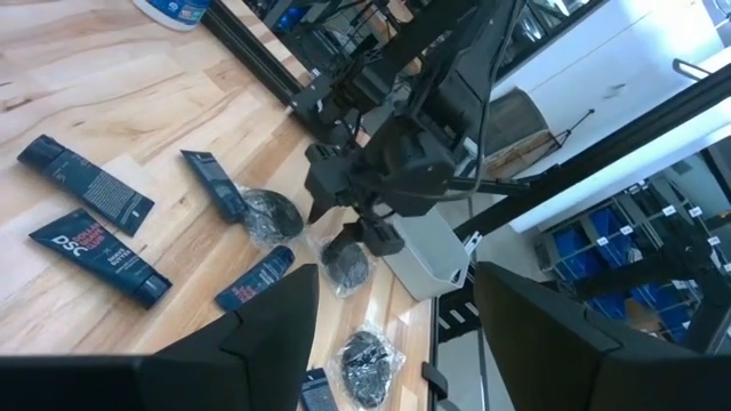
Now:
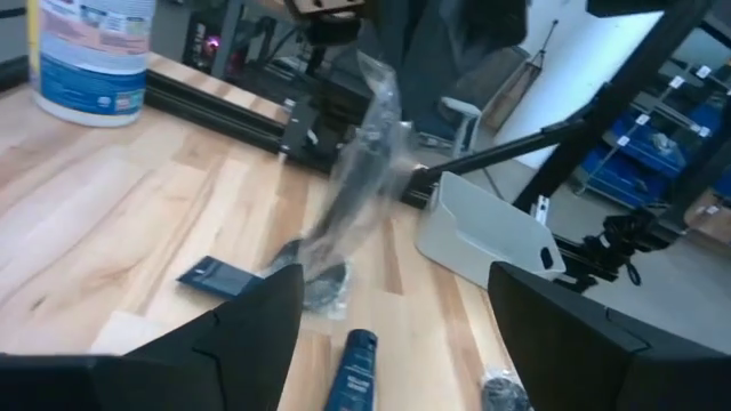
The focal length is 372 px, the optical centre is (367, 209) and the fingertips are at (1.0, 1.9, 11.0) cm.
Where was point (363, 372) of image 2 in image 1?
[274, 273]
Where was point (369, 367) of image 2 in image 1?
[280, 272]
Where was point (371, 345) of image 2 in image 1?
[288, 260]
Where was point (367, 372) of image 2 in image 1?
[276, 274]
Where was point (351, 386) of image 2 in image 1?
[261, 276]
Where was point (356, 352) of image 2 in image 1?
[276, 258]
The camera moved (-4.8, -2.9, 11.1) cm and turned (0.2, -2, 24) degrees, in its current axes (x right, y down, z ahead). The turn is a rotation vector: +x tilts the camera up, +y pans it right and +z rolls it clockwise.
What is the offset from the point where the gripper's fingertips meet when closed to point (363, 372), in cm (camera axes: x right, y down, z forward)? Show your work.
In image 1: (274, 273)
Lens distortion: small
Without the rotation = (274, 273) rotated by (-0.2, 2, -24) degrees = (321, 303)
Disparity in y = 303 − 372 = -69 px
Pixels from centre = 303 − 209 = 94 px
Depth = (focal length × move down − pixels from centre × move ahead) / disparity = (372 × (-2.9) − 94 × 11.1) / (-69) = (-1078.8 − 1043.4) / (-69) = -2122.2 / (-69) = 30.8 cm
Right of the camera ≈ -0.3 cm
Down from the camera ≈ 13.6 cm
Offset = (right, down, depth) − fingertips = (-0.3, 13.6, 30.8) − (1.0, 1.9, 11.0) = (-1.3, 11.7, 19.8) cm
Would the fingertips close on that exact spot? no
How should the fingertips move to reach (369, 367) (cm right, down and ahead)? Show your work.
In image 1: (280, 272)
Lens distortion: small
Without the rotation = (280, 272) rotated by (-0.2, 2, -24) degrees = (326, 300)
Disparity in y = 300 − 367 = -67 px
Pixels from centre = 300 − 209 = 91 px
Depth = (focal length × move down − pixels from centre × move ahead) / disparity = (372 × (-2.9) − 91 × 11.1) / (-67) = (-1078.8 − 1010.1) / (-67) = -2088.9 / (-67) = 31.2 cm
Right of the camera = (x − centre x) × depth / focal length = (369 − 367) × 31.2 / 372 = 0.2 cm
Down from the camera = (y − centre y) × depth / focal length = (367 − 209) × 31.2 / 372 = 13.3 cm
Offset = (right, down, depth) − fingertips = (0.2, 13.3, 31.2) − (1.0, 1.9, 11.0) = (-0.8, 11.4, 20.2) cm
Would the fingertips close on that exact spot? no
